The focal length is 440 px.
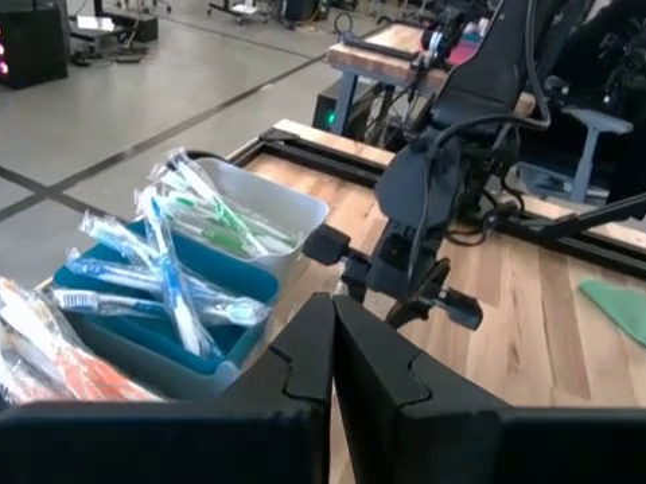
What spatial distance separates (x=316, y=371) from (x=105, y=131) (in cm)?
299.6

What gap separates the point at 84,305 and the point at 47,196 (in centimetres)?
200.3

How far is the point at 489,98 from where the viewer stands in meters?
0.40

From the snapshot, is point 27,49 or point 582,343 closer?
point 582,343

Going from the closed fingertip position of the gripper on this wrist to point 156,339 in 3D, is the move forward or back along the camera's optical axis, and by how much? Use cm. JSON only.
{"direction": "forward", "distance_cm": 24.4}

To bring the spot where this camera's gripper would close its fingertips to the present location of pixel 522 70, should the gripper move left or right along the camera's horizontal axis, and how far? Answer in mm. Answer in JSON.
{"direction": "right", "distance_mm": 175}

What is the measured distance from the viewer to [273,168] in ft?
2.53

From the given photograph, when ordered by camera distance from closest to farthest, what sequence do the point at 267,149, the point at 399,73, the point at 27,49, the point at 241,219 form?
the point at 241,219, the point at 267,149, the point at 399,73, the point at 27,49

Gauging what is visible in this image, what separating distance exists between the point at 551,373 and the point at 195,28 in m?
5.54

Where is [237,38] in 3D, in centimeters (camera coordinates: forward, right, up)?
(506.6, -101.4, 239.9)

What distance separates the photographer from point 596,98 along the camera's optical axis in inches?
65.25

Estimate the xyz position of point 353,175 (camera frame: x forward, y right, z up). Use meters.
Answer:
(0.788, 0.052, 0.119)

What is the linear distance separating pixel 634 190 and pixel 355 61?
125.1 centimetres

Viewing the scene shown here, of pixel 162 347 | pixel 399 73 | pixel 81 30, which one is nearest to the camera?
pixel 162 347

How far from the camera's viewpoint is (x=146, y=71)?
3.60 metres

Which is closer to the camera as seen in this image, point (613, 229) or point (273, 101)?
point (613, 229)

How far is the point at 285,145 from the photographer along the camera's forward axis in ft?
2.70

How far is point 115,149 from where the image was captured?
8.103 ft

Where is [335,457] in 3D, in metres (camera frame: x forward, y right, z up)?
(0.369, 0.010, -0.184)

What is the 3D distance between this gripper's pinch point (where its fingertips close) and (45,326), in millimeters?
300

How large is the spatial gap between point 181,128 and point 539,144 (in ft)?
6.97

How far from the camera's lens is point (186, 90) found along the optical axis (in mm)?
3416

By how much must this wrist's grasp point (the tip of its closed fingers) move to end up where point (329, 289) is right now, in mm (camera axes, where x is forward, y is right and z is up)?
(435, 4, -40)

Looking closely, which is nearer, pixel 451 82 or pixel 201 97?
pixel 451 82

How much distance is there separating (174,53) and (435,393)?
15.616ft

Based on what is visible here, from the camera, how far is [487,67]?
405 millimetres

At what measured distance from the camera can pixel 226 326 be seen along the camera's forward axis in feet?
1.30
